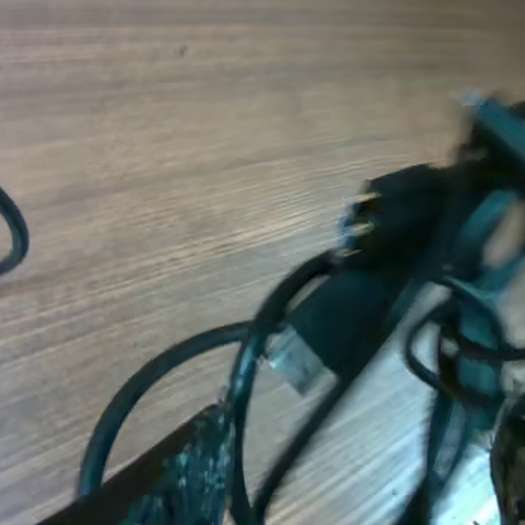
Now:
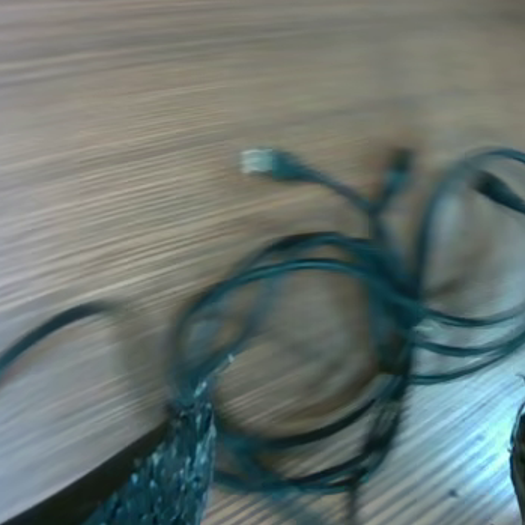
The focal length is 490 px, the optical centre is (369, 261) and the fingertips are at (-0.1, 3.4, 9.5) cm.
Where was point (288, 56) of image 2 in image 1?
[186, 107]
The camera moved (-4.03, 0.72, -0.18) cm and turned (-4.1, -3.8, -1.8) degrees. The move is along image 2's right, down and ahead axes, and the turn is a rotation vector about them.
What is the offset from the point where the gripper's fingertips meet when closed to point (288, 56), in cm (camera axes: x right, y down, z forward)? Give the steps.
Match in image 1: (186, 107)
Lens distortion: small
Without the rotation = (186, 107) rotated by (4.1, 3.8, 1.8) degrees = (223, 66)
Shift in x = 223 - 288 = -65 px
Pixels from centre = 223 - 369 = -146 px
Depth = (focal length · move right - pixels from centre · move ahead) / shift = (490 · (-4.03) - (-146) · (-0.18)) / (-65) = (-1974.7 - 26.28) / (-65) = -2000.98 / (-65) = 30.8 cm
Right of the camera ≈ -5.2 cm
Down from the camera ≈ -13.0 cm
From the fingertips = (right, down, depth) - fingertips = (-5.2, -13.0, 30.8) - (-0.1, 3.4, 9.5) = (-5.1, -16.4, 21.3) cm
Would the fingertips close on that exact spot? no
